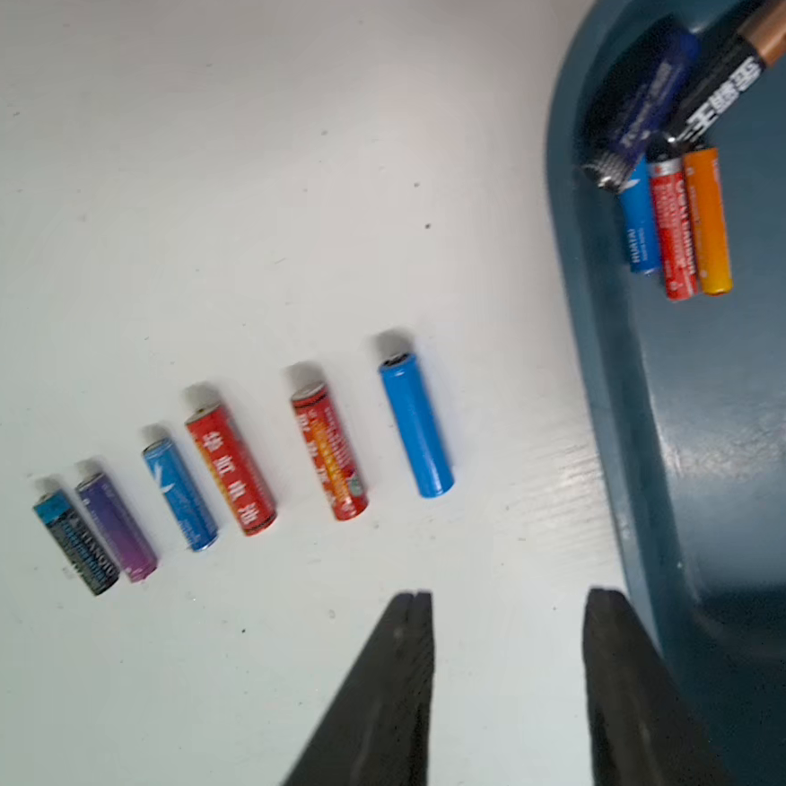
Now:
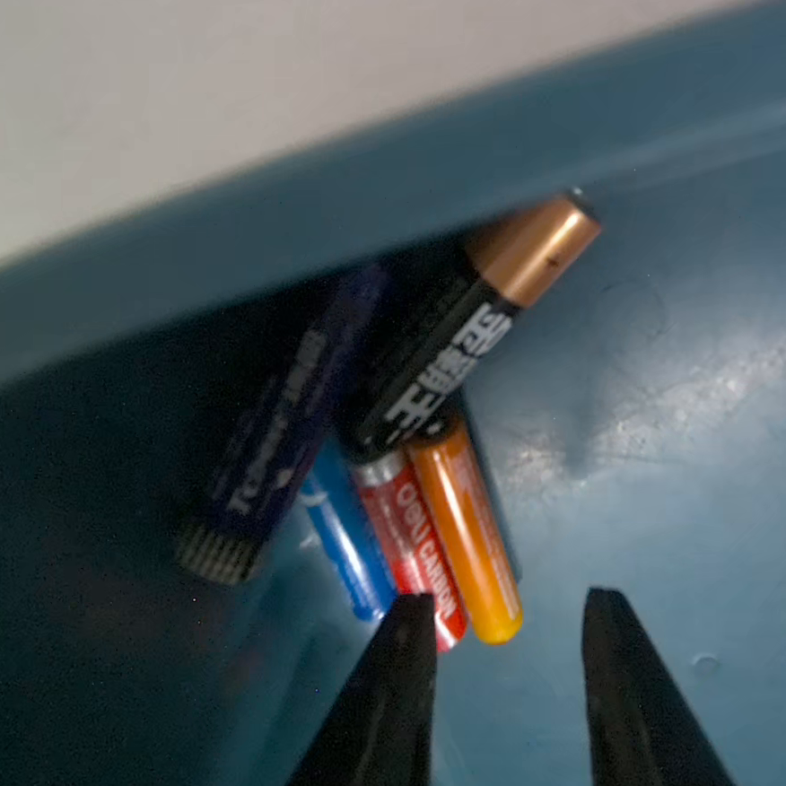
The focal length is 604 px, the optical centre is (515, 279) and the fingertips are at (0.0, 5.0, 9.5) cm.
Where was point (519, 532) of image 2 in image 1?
[734, 223]
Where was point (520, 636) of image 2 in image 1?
[730, 292]
